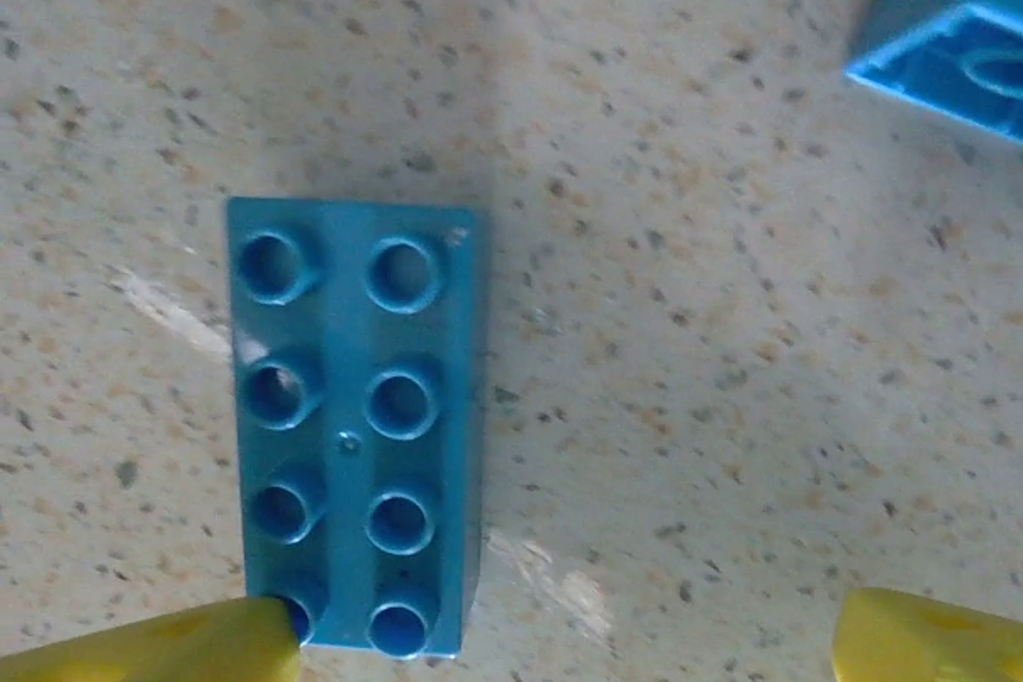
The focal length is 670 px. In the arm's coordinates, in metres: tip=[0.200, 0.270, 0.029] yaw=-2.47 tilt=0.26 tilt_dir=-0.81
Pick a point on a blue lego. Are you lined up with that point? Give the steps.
Blue lego: at (357, 297)
Where the gripper would land: (557, 558)
Offset right in the image ≈ -0.025 m
Offset up in the image ≈ 0.046 m
Image right, in the arm's axes = (cos(yaw), sin(yaw)) = (cos(-2.47), sin(-2.47)) = (-0.783, -0.622)
Image up, in the arm's axes = (-sin(yaw), cos(yaw)) = (0.622, -0.783)
Move = offset right × image right + offset up × image up = -0.025 × (-0.783, -0.622) + 0.046 × (0.622, -0.783) = (0.048, -0.020) m
New position = tip + move = (0.200, 0.270) + (0.048, -0.020) = (0.248, 0.250) m
Length of the move = √(0.048² + (-0.020)²) = 0.052 m
Lined up (within 0.02 m)? 0.052 ≥ 0.02, so no
